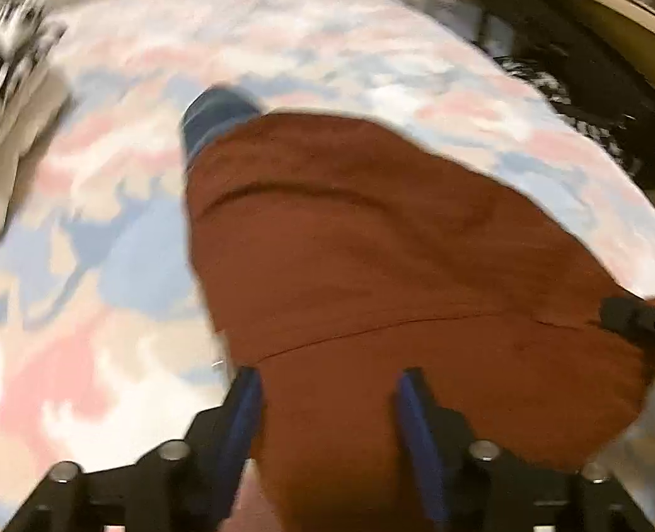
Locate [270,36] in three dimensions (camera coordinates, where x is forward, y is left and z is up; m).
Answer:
(0.639, 0.108, 0.433)

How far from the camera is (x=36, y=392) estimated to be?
0.655ft

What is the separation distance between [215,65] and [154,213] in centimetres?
34.5

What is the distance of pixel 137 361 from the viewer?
9.06 inches

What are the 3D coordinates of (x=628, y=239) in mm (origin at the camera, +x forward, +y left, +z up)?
(384, -380, 38)

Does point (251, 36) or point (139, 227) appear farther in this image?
point (251, 36)

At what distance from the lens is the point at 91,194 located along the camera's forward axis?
32.8 cm

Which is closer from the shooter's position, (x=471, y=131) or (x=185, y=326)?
(x=185, y=326)

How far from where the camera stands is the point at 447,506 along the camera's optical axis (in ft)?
0.20

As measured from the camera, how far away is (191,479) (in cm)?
6.9

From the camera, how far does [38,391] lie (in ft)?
0.66

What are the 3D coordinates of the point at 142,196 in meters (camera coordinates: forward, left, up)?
(0.332, 0.173, 0.066)

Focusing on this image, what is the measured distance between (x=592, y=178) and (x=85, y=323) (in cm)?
62.2

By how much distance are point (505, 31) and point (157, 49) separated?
3.707 ft

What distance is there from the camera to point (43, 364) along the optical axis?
21.4cm

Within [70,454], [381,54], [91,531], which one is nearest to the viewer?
[91,531]

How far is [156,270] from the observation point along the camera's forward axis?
0.914ft

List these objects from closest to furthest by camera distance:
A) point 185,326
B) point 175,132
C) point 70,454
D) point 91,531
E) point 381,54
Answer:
point 91,531 < point 70,454 < point 185,326 < point 175,132 < point 381,54

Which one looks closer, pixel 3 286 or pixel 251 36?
pixel 3 286

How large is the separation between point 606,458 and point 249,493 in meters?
0.26

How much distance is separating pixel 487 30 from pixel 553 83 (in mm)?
403

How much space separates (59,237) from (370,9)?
0.89 m

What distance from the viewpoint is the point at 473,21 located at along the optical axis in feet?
3.87
